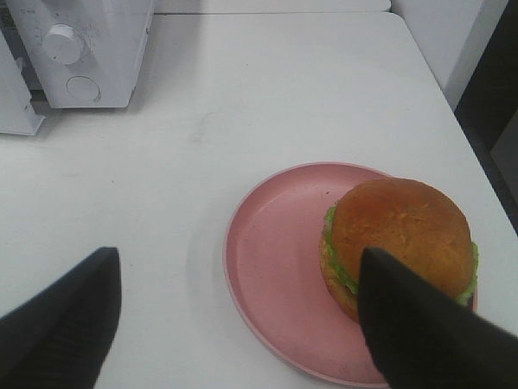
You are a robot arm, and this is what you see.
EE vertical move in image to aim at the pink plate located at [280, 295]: Down.
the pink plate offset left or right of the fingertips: Right by 37 mm.
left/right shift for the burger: Right by 115 mm.
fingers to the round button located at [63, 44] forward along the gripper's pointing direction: 352 mm.
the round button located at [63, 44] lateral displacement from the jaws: Left by 170 mm.
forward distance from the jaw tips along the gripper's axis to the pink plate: 201 mm.
